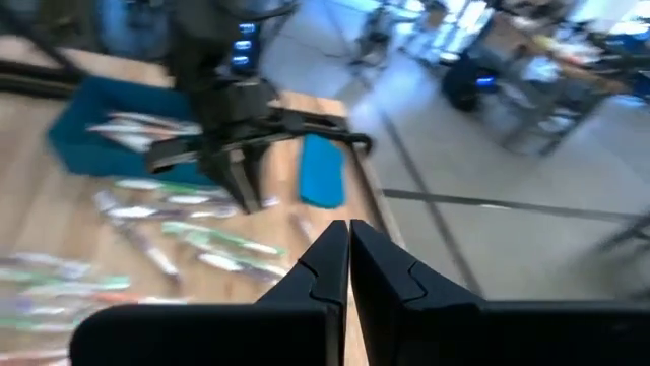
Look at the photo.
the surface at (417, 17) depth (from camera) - 3944 mm
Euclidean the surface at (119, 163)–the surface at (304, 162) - 332 mm
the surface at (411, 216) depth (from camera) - 2056 mm
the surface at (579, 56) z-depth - 2703 mm
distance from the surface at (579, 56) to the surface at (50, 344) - 3572 mm
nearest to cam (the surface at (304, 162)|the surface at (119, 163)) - the surface at (119, 163)
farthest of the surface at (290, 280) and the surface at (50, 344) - the surface at (50, 344)
